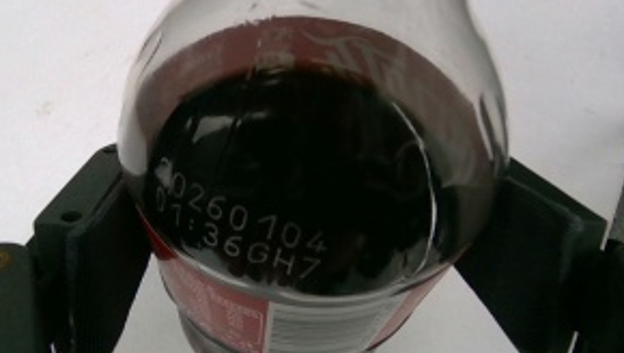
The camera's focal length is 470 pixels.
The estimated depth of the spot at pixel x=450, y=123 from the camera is 0.072 m.
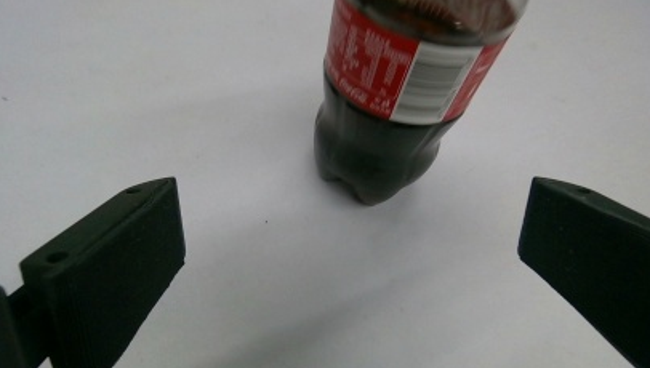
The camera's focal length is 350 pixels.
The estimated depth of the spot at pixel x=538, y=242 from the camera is 0.089 m.
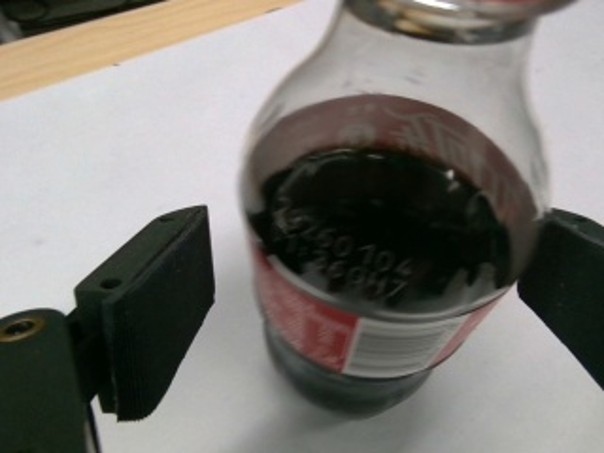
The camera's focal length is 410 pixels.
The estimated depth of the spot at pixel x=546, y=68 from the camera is 0.278 m.
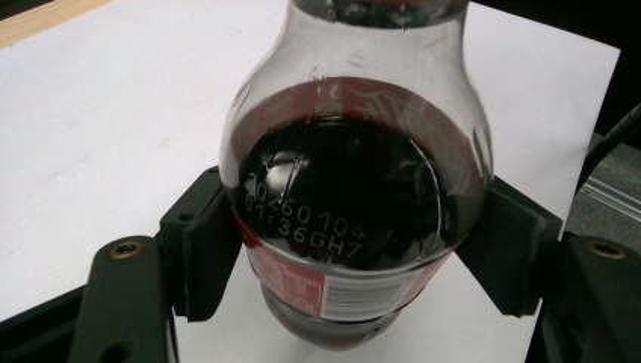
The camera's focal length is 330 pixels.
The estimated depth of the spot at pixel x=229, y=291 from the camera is 0.195 m.
